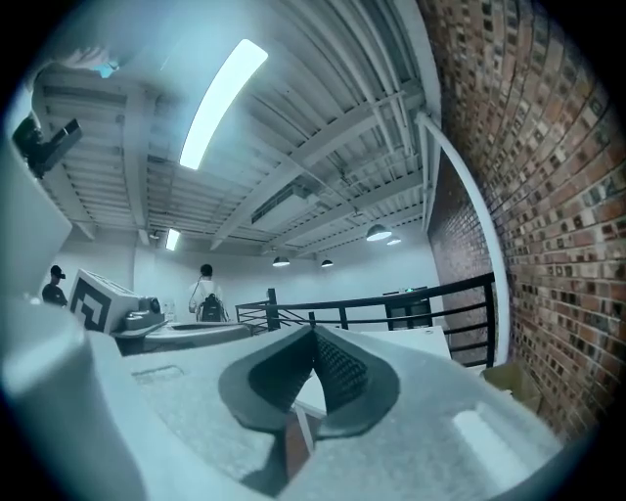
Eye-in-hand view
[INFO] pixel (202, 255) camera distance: 386 cm
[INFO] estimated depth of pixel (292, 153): 182 cm
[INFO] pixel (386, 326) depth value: 586 cm
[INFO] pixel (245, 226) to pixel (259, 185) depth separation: 144 cm
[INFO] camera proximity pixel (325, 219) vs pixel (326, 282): Pixel (325, 219)
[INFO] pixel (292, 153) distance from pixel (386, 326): 713 cm
